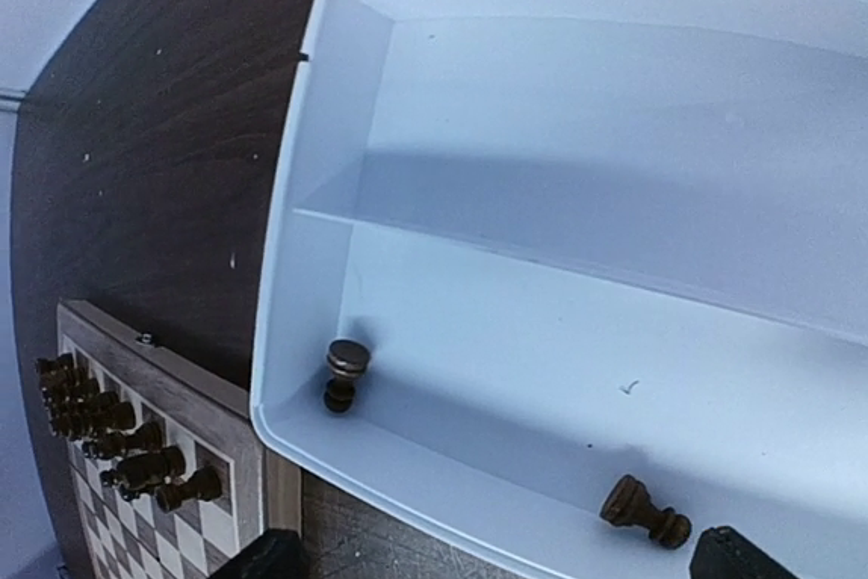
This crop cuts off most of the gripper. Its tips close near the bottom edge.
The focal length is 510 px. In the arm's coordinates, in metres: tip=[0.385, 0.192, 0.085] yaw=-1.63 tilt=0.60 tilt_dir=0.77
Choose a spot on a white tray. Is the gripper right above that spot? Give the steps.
White tray: at (640, 236)
Spot straight below the gripper: (599, 458)
Gap right in the picture ≈ 0.013 m
Gap up in the picture ≈ 0.069 m
Picture right, in the arm's axes = (cos(yaw), sin(yaw)) = (cos(-1.63), sin(-1.63)) = (-0.059, -0.998)
Picture up, in the arm's axes = (-sin(yaw), cos(yaw)) = (0.998, -0.059)
Move = gap right × picture right + gap up × picture up = 0.013 × (-0.059, -0.998) + 0.069 × (0.998, -0.059) = (0.068, -0.017) m
Target = tip + move = (0.385, 0.192) + (0.068, -0.017) = (0.453, 0.175) m
Length of the move = √(0.068² + (-0.017)²) = 0.070 m
Lined up (within 0.02 m)? 0.070 ≥ 0.02, so no
